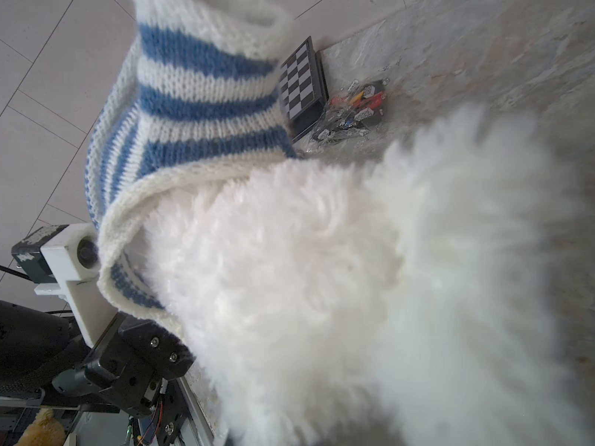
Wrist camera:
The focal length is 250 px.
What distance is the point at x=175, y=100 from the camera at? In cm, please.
The camera is 7.0 centimeters from the point at x=175, y=100.
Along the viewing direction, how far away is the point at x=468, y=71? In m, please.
The depth is 0.344 meters.
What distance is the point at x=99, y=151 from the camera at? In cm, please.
It's about 8.9 centimeters away.
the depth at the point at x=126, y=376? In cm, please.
I'd estimate 16.7 centimeters.
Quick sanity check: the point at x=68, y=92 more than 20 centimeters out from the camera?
Yes.
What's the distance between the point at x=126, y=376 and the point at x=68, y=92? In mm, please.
Estimated: 638 millimeters.
